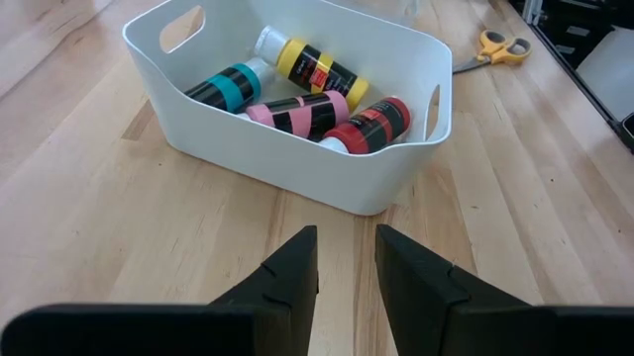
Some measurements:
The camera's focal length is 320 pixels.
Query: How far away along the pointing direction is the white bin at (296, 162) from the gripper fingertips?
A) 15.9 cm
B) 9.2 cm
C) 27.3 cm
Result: B) 9.2 cm
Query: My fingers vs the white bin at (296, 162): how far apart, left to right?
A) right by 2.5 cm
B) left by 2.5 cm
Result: B) left by 2.5 cm
